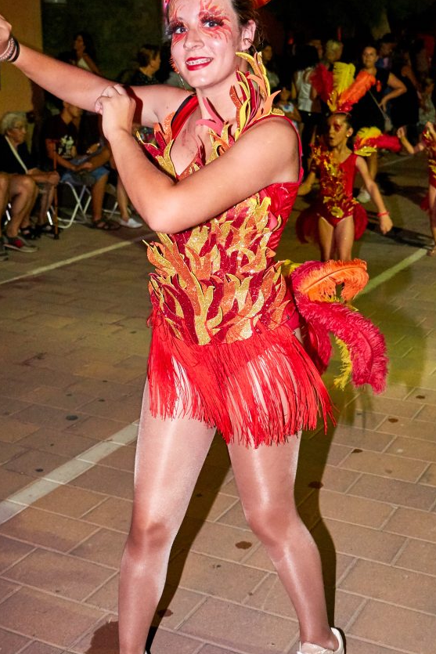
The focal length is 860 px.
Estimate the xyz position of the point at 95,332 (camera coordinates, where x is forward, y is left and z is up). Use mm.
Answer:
(6299, 903, -40)

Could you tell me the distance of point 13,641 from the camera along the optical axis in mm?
2958

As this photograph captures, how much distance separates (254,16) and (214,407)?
3.60 ft

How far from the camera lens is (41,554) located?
11.4 feet

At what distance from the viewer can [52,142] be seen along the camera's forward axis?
32.0ft

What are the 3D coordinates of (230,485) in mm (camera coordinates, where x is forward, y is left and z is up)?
(4048, -59, -744)

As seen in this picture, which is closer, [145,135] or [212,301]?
[212,301]

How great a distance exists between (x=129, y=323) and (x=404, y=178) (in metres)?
8.34

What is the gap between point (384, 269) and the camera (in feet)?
26.7

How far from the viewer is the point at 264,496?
8.06ft

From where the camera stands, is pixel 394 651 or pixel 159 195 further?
pixel 394 651

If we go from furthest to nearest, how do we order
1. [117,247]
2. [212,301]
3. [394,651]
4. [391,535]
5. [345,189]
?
[117,247], [345,189], [391,535], [394,651], [212,301]

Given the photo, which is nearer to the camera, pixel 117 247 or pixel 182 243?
pixel 182 243

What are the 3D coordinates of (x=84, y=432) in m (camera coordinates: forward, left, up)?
(4.62, 0.72, -0.57)

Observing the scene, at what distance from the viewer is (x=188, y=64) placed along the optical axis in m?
2.31

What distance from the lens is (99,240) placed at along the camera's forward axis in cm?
942

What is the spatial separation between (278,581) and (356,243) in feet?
20.4

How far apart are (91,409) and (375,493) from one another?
176 centimetres

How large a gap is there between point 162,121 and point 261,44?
376 millimetres

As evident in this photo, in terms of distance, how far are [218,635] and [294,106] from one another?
1134 centimetres

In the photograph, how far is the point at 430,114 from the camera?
17995mm

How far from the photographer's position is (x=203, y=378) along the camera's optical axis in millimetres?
2426

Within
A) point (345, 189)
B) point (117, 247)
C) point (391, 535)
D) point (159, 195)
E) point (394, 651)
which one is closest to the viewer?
point (159, 195)
